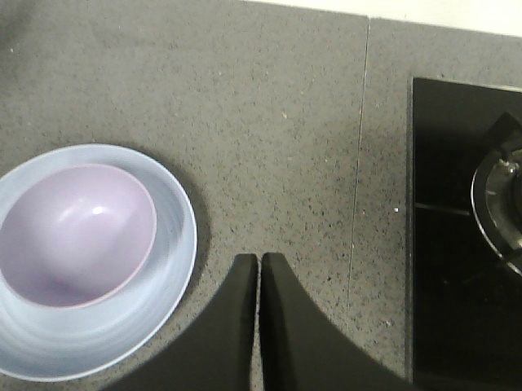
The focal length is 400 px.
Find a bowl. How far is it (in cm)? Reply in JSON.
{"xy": [78, 231], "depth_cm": 39.6}
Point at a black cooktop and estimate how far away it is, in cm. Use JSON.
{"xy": [466, 299], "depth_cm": 38.0}
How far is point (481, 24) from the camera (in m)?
0.560
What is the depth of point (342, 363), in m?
0.066
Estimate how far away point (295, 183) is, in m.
0.441
